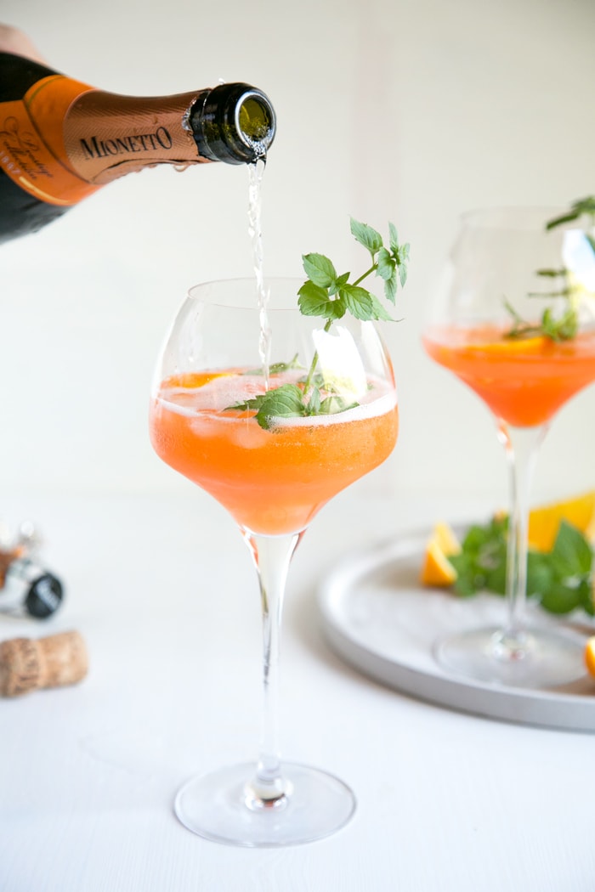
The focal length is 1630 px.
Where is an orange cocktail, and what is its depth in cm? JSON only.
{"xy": [271, 455], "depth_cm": 64.7}
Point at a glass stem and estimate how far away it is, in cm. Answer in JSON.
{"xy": [273, 608], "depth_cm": 69.9}
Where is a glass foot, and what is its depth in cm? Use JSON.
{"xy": [267, 823], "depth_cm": 68.9}
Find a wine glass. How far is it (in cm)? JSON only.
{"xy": [270, 498], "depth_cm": 67.2}
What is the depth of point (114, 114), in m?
0.704
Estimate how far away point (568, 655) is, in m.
0.861
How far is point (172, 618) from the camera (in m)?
0.900
